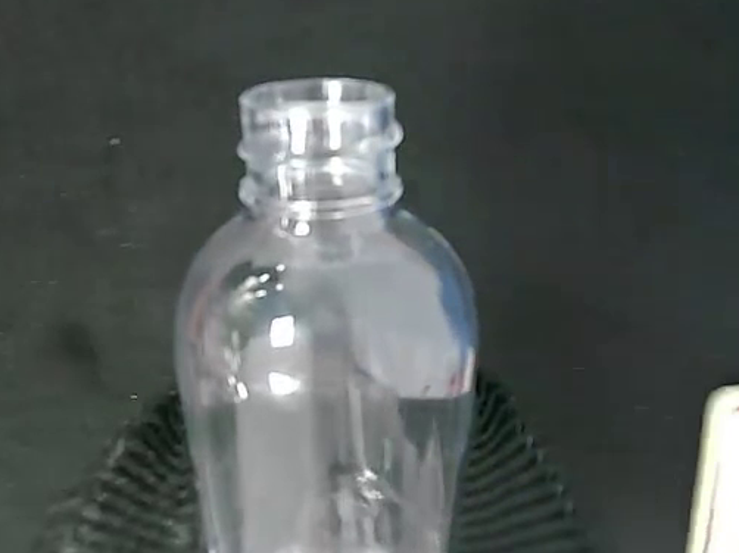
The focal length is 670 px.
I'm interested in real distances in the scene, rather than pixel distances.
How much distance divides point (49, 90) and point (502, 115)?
13.3 centimetres

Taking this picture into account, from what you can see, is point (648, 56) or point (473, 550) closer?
point (473, 550)

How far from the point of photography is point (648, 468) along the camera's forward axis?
9.38 inches

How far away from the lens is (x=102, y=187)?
0.657ft

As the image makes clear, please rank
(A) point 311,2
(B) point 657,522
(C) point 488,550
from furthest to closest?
(B) point 657,522 > (A) point 311,2 > (C) point 488,550

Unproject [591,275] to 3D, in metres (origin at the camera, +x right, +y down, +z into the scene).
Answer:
(0.072, 0.000, 0.220)

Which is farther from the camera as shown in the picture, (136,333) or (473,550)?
(136,333)

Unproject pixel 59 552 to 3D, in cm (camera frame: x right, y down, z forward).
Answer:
(-3.9, 3.4, 8.3)

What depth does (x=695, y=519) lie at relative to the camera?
0.799 ft

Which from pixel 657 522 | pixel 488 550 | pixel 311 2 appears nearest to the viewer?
pixel 488 550

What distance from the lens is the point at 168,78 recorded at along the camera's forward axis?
195mm

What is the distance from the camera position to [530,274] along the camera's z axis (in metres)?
0.22

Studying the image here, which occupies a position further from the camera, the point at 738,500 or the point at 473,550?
the point at 738,500

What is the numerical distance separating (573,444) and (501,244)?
0.254 ft

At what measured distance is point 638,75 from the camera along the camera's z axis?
0.21m

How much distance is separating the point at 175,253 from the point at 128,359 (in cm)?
3.9

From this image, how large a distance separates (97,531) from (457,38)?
16.5 centimetres

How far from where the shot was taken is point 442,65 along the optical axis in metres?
0.20

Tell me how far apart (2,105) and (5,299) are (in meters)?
0.06

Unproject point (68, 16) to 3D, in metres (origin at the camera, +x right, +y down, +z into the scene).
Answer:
(-0.084, -0.073, 0.189)

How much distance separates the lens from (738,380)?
23.3 centimetres

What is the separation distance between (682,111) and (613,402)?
9.8cm

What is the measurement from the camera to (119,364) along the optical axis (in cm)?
21.4
